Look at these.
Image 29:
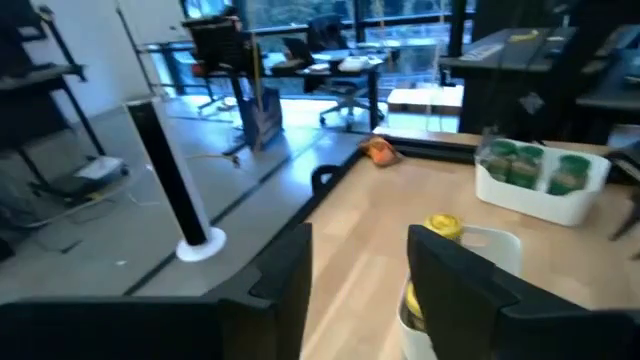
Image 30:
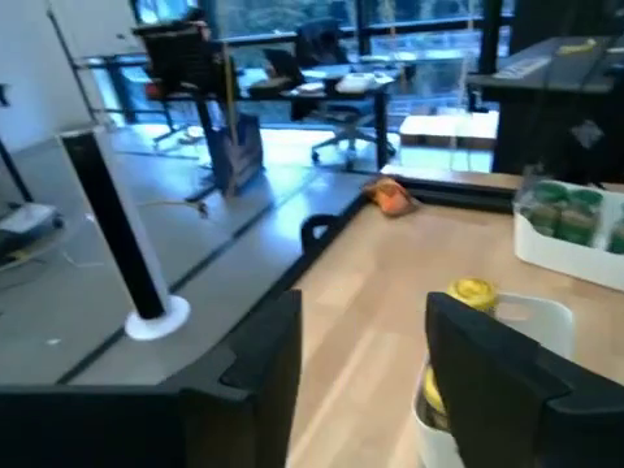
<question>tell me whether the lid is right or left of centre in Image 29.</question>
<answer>right</answer>
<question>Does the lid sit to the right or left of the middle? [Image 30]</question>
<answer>right</answer>
